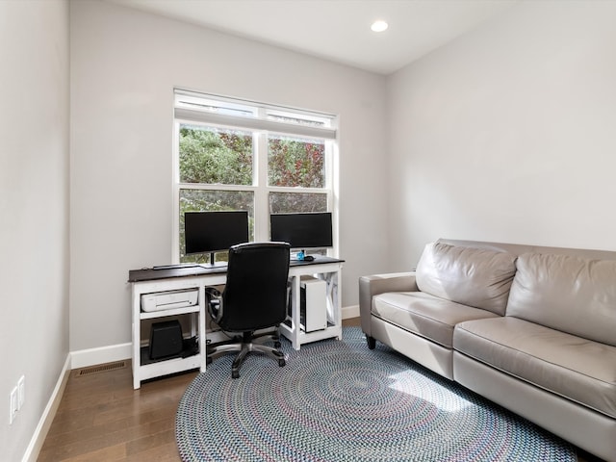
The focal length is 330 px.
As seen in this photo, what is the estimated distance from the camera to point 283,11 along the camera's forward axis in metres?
2.76

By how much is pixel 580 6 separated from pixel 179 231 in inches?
139

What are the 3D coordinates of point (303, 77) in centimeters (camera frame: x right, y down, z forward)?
(-5, -164, 355)

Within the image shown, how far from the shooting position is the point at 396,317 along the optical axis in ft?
8.54

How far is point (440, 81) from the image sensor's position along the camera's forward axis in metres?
3.40

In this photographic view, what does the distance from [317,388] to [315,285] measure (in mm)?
945

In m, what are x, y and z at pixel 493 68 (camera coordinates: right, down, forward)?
(1.62, -1.42, 2.91)

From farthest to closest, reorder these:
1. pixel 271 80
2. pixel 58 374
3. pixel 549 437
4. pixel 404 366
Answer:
pixel 271 80, pixel 404 366, pixel 58 374, pixel 549 437

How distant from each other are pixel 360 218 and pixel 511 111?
1.79 m

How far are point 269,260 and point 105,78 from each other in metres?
2.00

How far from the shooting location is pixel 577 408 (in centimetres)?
152

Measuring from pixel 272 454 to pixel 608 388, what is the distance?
154 centimetres

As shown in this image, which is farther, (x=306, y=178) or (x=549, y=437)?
(x=306, y=178)

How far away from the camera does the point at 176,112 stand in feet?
9.76

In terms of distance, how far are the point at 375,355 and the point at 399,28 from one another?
9.64ft

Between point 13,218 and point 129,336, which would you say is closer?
point 13,218

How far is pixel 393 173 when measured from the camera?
13.2 ft

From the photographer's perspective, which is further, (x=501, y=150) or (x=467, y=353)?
(x=501, y=150)

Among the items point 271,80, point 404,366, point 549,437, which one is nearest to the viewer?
point 549,437

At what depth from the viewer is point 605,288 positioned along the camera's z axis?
189 cm

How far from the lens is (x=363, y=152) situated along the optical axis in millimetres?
3938

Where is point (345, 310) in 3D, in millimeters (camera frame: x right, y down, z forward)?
(430, 922, 3855)

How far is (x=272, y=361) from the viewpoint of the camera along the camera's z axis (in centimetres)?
272
